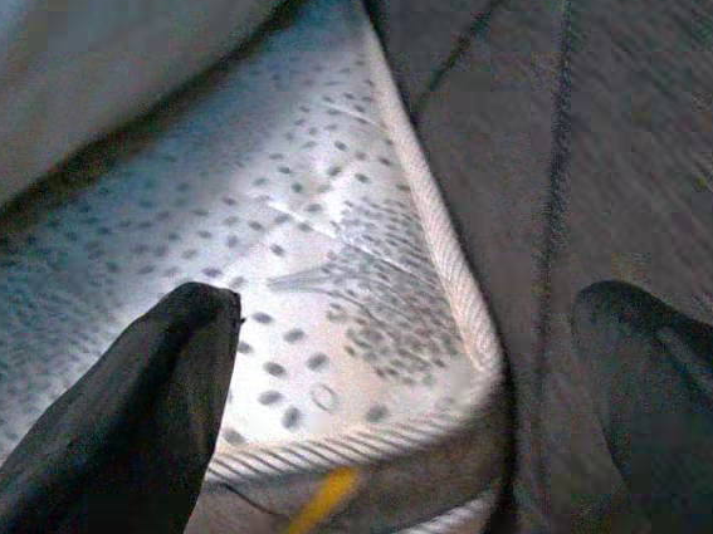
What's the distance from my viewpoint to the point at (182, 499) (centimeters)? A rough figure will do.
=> Depth: 8 centimeters.
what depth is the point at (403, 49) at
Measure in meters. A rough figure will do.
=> Around 0.30 meters.
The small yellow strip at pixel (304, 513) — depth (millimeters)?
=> That's 173 millimeters.
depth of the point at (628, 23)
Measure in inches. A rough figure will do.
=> Depth: 5 inches.
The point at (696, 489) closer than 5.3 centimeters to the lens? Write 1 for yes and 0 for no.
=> 0
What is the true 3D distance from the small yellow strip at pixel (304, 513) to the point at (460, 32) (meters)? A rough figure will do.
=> Just about 0.20 meters.
